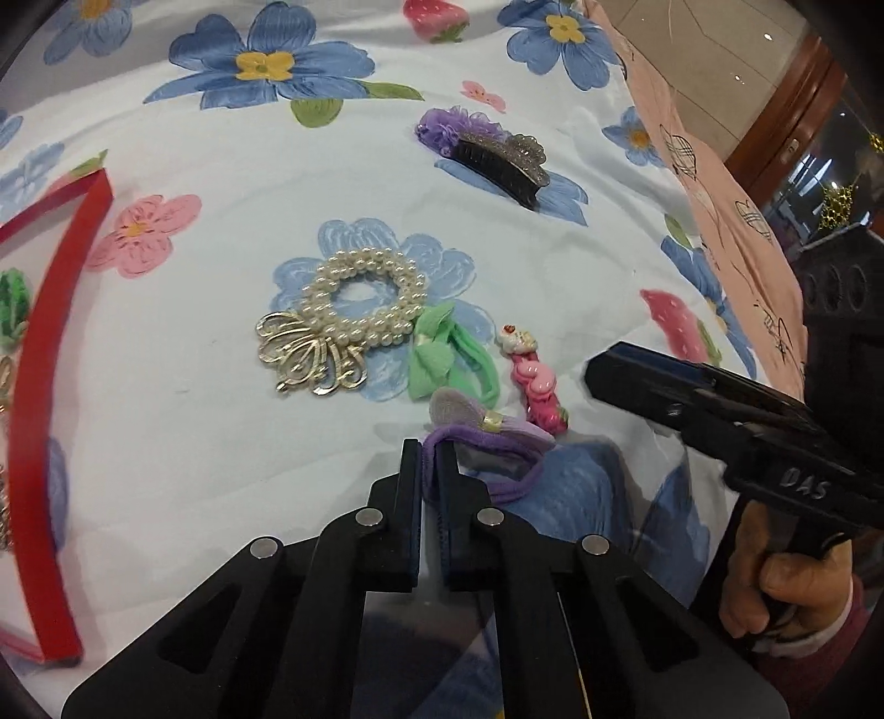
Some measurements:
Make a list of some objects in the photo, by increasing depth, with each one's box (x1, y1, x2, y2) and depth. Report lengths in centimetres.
1. gold metal hair clip: [256, 312, 367, 396]; 13.5 cm
2. pearl hair tie: [256, 247, 428, 396]; 13.8 cm
3. green bow hair tie: [408, 301, 499, 409]; 14.6 cm
4. pink hair clip: [498, 325, 569, 435]; 14.8 cm
5. purple flower hair comb: [415, 106, 550, 210]; 23.5 cm

